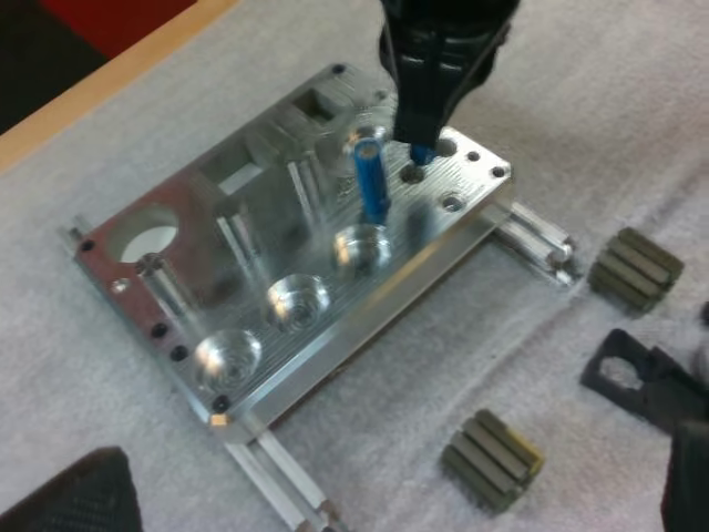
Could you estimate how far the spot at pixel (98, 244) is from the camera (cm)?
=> Roughly 44 cm
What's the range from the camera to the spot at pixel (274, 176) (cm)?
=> Roughly 45 cm
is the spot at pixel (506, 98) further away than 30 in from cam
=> No
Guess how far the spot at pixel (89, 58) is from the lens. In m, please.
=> Roughly 0.93 m
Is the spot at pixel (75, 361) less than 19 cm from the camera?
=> No
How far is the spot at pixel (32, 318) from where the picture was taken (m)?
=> Roughly 0.48 m
